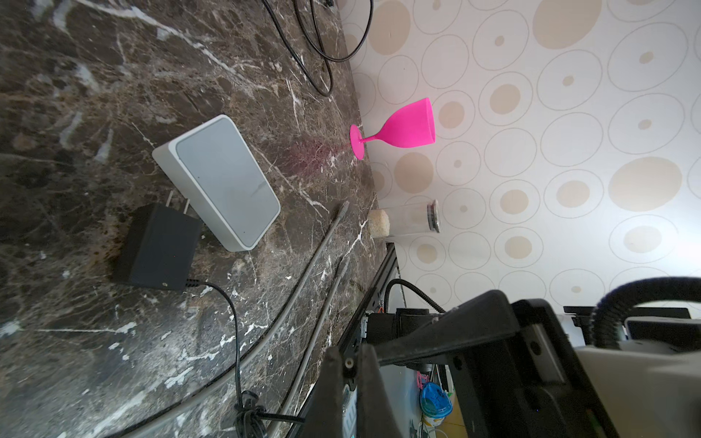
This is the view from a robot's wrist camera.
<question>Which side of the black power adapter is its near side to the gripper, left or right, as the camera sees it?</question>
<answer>right</answer>
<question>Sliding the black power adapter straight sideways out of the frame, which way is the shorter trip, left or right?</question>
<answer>left</answer>
